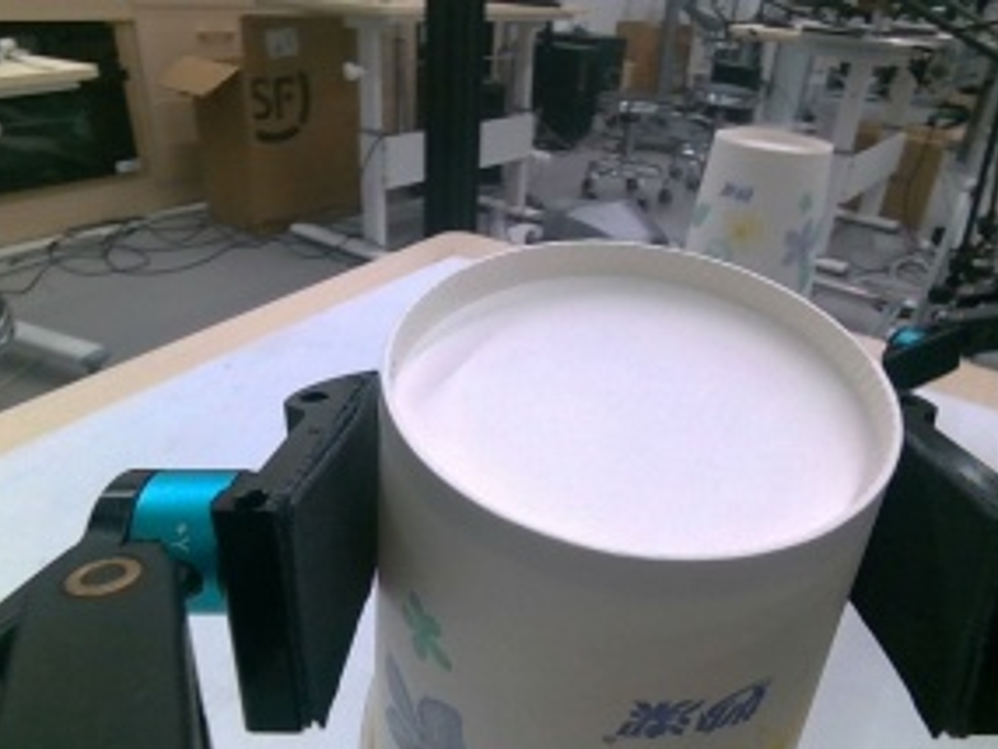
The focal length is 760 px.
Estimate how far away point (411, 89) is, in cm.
234.8
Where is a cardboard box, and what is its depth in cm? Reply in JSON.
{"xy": [271, 96], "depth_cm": 230.8}
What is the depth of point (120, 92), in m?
2.41
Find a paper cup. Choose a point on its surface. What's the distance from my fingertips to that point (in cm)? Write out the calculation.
Where the fingertips would meet: at (597, 469), depth ≈ 11.4 cm
Paper cup: at (761, 208), depth ≈ 33.4 cm
Forward = object depth - fingertip depth = 33.4 - 11.4 = 22.0 cm
Right of the fingertips ≈ 9.1 cm
Down from the fingertips ≈ -10.0 cm
Total distance = √(forward² + right² + down²) = √(22.0² + 9.1² + (-10.0)²) = 25.8 cm
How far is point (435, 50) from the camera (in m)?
1.33
